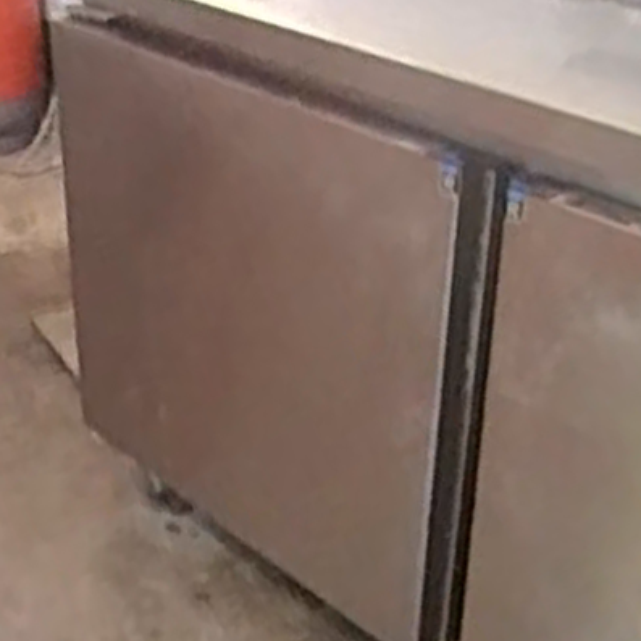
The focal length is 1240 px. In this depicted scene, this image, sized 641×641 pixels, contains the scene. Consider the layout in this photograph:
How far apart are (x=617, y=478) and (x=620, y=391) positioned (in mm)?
82

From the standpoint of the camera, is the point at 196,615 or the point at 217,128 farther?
the point at 196,615

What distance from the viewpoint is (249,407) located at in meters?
1.545

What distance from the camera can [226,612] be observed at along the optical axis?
1702 millimetres

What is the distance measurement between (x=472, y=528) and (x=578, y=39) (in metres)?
0.601

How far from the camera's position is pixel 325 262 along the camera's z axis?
4.464 ft

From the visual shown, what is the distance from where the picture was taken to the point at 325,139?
1.307m

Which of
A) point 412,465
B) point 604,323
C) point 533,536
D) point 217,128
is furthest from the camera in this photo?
point 217,128

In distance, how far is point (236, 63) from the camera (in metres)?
1.385

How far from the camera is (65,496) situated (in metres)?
1.925

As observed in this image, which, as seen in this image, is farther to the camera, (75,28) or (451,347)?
(75,28)

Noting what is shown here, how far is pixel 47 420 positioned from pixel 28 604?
46.4 centimetres

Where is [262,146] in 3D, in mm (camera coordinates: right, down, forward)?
(-64, -190, 1403)

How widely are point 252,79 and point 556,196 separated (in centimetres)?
42.7

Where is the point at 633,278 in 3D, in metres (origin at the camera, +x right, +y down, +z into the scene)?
(0.257, -0.034, 1.021)

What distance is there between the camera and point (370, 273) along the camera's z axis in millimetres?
1295

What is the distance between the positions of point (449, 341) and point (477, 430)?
0.092 meters

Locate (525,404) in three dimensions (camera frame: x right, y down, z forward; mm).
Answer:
(193, 79, 1161)

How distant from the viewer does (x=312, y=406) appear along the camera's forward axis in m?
1.446

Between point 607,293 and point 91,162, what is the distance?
82.9 cm

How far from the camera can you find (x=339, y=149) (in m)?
1.292

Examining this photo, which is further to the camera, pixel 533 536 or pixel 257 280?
pixel 257 280

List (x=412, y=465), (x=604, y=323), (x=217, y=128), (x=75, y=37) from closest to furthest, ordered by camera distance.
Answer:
(x=604, y=323)
(x=412, y=465)
(x=217, y=128)
(x=75, y=37)
